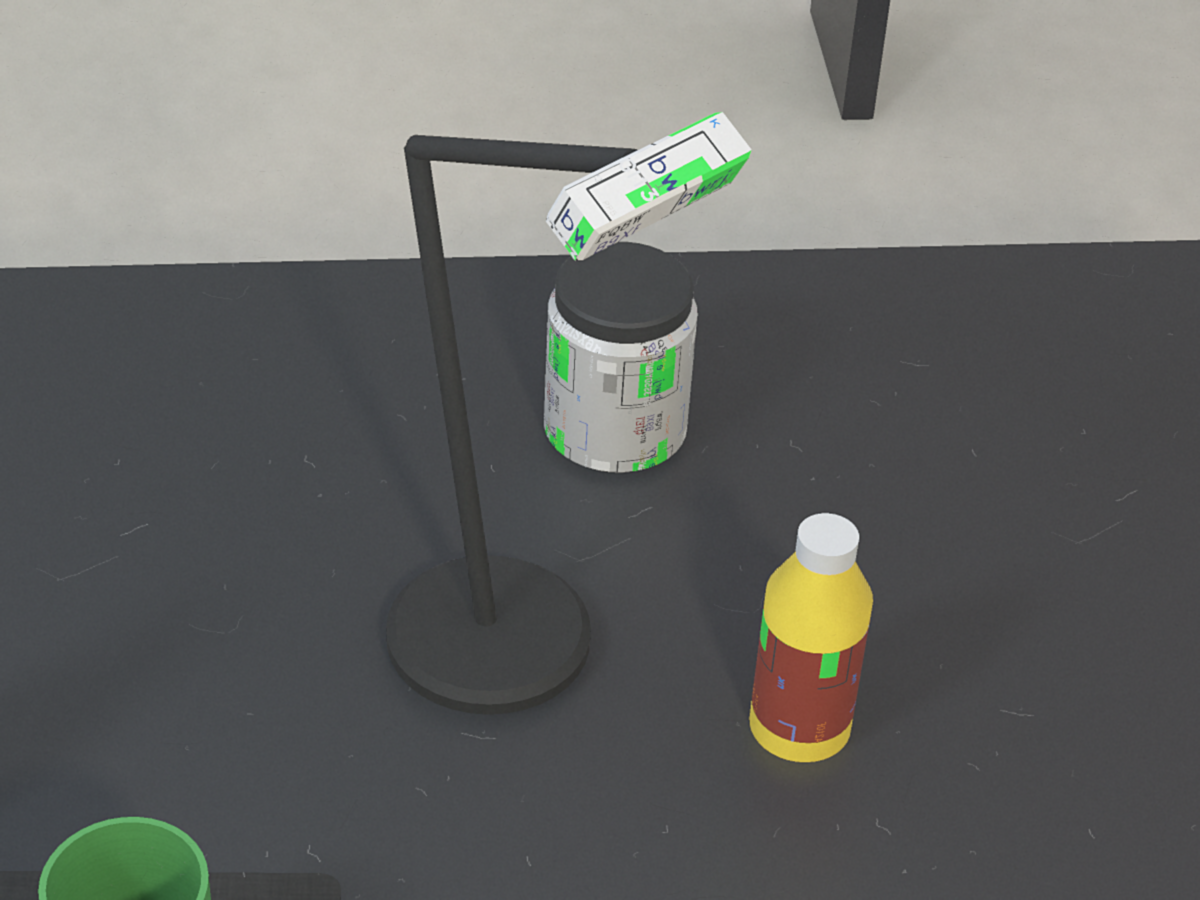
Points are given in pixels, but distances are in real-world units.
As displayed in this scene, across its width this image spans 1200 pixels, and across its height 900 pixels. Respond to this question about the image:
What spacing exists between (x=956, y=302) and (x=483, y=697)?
468mm

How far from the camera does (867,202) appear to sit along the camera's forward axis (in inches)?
105.78

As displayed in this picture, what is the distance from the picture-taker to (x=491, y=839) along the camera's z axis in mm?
1225

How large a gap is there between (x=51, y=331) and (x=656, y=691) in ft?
1.530

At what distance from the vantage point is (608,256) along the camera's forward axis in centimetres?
139.8

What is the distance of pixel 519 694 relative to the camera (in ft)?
4.193

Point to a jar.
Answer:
(620, 357)

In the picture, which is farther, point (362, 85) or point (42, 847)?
point (362, 85)

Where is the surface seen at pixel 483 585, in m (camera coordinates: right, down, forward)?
(-0.062, 0.072, 1.295)

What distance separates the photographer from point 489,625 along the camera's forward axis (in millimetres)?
1310

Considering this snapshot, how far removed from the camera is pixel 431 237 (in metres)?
1.178

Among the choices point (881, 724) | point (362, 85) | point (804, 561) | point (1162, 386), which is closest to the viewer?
point (804, 561)

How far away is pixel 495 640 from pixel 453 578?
5.2cm

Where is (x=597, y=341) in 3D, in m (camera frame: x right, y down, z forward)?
(-0.001, -0.061, 1.365)

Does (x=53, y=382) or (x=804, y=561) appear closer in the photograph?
(x=804, y=561)

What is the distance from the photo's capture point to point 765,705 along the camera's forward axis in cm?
125.9

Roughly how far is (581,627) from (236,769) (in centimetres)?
20.0

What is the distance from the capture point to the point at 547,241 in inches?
102.71
